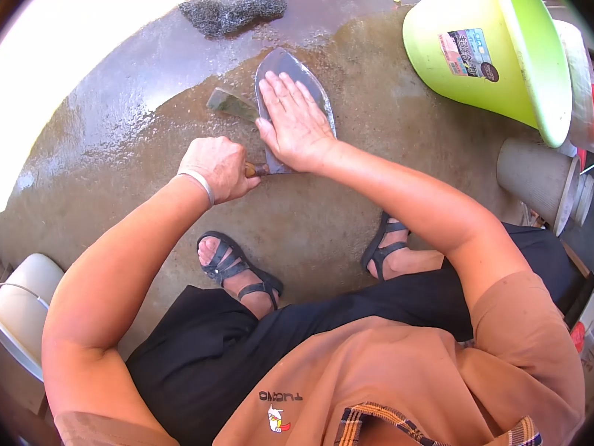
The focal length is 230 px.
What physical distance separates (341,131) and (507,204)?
80.2cm

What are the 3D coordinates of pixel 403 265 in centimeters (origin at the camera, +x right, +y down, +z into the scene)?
(22.6, 9.0, 44.2)

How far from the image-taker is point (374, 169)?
10.23 inches

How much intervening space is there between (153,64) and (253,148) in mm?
259

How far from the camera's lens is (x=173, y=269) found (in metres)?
0.460

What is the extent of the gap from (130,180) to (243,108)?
26.2cm

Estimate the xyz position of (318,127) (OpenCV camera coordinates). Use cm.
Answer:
(3.0, -13.3, 30.0)

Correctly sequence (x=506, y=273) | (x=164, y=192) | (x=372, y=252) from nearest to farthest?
(x=506, y=273) < (x=164, y=192) < (x=372, y=252)

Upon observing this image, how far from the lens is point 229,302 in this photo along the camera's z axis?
1.096 feet

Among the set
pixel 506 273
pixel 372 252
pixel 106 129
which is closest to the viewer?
pixel 506 273

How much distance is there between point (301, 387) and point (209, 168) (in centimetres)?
26.1

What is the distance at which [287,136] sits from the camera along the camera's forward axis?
0.294 metres

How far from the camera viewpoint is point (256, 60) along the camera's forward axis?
0.313 m

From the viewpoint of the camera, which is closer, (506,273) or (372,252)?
(506,273)

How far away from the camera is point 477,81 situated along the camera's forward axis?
0.696ft

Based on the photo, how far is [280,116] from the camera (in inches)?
11.65

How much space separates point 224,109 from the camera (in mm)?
293

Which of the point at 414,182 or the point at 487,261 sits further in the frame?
the point at 414,182

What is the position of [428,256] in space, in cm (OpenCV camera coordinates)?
(26.5, 6.7, 40.0)

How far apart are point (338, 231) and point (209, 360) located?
391 millimetres

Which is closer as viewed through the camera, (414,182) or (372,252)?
(414,182)

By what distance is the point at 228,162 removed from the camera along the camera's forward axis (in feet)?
0.894

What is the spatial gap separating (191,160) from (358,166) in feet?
0.688
